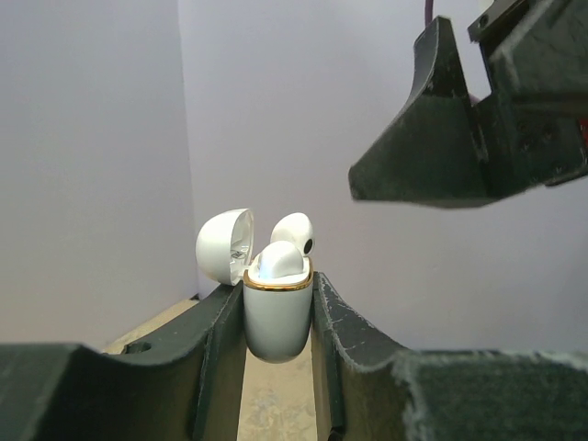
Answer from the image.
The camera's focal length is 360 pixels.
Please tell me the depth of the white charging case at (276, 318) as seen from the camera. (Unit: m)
0.108
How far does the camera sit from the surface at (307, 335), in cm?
11.6
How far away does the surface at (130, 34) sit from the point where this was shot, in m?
0.651
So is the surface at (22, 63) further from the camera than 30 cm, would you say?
yes
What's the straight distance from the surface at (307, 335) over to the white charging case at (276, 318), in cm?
1.5
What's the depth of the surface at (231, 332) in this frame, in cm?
9.5
